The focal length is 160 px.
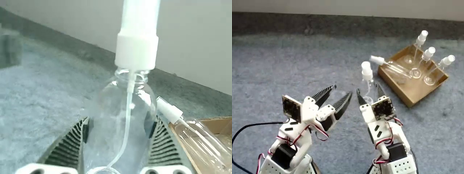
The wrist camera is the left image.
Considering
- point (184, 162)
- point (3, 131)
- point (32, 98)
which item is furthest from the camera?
point (32, 98)

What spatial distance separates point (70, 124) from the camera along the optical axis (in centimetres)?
25.6

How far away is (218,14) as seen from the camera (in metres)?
0.358

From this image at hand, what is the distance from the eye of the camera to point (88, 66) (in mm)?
407

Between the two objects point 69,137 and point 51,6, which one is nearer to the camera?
point 69,137

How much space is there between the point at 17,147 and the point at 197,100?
1.169ft

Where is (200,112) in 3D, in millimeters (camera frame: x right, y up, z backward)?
(169, -54, -347)

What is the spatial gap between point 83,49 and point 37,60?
0.449 feet

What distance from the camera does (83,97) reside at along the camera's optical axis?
1.027 ft

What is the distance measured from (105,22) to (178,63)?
236mm

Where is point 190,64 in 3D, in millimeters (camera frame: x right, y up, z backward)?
(183, 60, -430)

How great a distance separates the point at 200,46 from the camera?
1.316 feet

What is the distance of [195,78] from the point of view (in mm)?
443

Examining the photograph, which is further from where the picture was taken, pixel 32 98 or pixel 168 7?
pixel 168 7

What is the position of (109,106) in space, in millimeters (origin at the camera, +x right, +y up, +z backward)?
(-7, -12, -102)

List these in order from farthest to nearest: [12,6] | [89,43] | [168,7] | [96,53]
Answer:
[12,6], [89,43], [96,53], [168,7]

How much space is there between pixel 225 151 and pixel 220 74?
0.213 meters

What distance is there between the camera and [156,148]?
9.4 cm

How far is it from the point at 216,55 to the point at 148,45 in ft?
1.280

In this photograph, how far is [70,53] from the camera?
0.436 meters

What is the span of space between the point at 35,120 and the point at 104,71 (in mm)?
199

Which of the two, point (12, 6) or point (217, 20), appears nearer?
point (217, 20)

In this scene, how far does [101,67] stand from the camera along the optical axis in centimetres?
41.5
